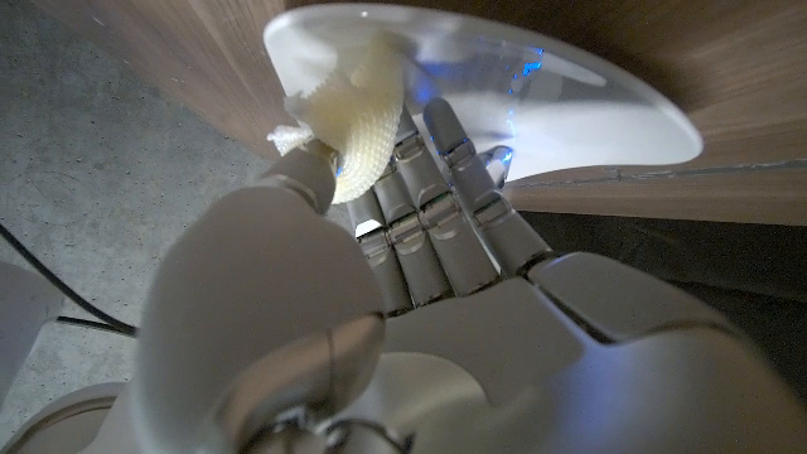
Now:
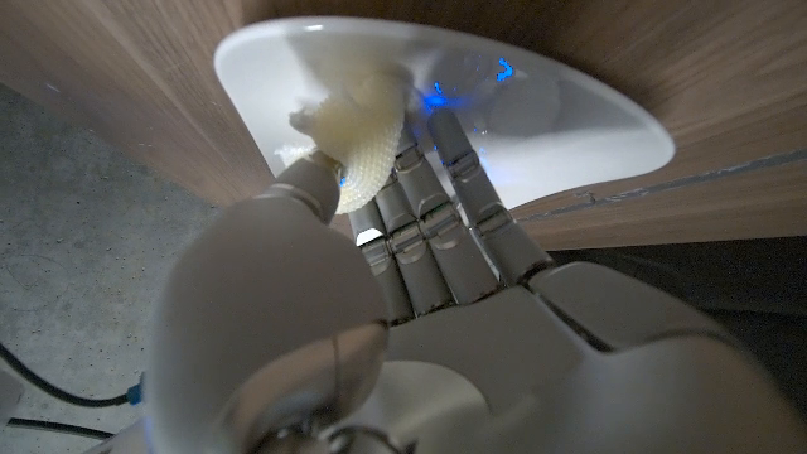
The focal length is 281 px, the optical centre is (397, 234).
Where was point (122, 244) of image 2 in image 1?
[140, 168]
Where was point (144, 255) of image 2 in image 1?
[162, 181]
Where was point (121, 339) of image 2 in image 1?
[148, 259]
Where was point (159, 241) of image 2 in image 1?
[175, 168]
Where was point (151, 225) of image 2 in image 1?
[167, 151]
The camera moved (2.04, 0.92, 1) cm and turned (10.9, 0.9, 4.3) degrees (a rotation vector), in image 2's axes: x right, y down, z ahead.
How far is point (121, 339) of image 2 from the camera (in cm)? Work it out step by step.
Match in image 1: (148, 259)
Lens distortion: small, but non-square pixels can throw off triangulation
Depth ≈ 64.3 cm
